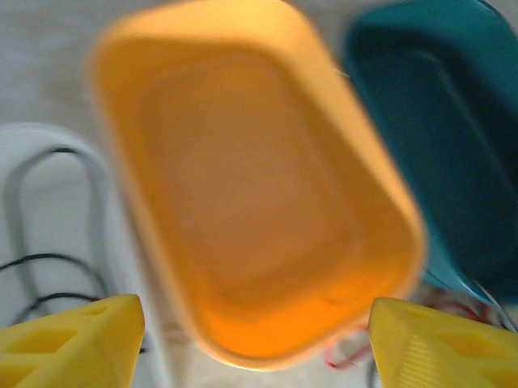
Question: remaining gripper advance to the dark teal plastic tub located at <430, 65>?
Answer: 27.9 cm

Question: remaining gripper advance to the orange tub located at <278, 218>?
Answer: 15.3 cm

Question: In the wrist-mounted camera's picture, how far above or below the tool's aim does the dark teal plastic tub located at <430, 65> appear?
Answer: 5.2 cm up

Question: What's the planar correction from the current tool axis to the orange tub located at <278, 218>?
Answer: 1.8 cm to the right; 5.6 cm down

